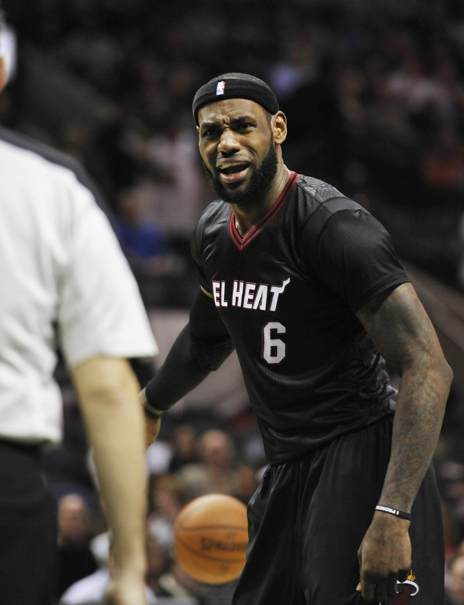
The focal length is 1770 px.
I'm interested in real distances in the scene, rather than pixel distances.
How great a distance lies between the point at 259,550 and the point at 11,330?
294cm

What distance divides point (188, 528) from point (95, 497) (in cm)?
686

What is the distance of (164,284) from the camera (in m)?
17.7

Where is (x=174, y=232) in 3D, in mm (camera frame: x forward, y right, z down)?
(19610, -639, -772)

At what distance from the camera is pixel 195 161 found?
20.6 metres

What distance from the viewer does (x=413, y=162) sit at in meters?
21.7

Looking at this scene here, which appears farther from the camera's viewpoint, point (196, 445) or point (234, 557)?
point (196, 445)

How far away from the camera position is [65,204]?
347cm

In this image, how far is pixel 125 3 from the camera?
26.0 m

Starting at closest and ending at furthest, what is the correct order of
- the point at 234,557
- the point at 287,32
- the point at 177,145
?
the point at 234,557 < the point at 177,145 < the point at 287,32

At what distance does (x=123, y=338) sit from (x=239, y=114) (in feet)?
9.31

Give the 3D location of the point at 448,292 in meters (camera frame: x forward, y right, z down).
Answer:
(19.13, 2.34, -0.11)

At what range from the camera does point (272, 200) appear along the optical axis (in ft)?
20.4

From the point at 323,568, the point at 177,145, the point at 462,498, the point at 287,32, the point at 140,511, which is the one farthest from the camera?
the point at 287,32

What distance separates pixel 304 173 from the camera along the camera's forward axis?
19.5m

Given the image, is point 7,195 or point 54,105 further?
point 54,105

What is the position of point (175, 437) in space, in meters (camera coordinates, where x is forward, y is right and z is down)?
(16.62, -0.53, 1.27)

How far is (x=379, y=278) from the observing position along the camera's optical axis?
5367 mm

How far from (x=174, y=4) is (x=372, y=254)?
2172cm

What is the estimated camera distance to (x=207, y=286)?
22.9ft

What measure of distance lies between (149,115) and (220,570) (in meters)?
13.7

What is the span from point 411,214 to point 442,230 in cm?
42

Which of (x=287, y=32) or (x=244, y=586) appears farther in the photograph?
(x=287, y=32)
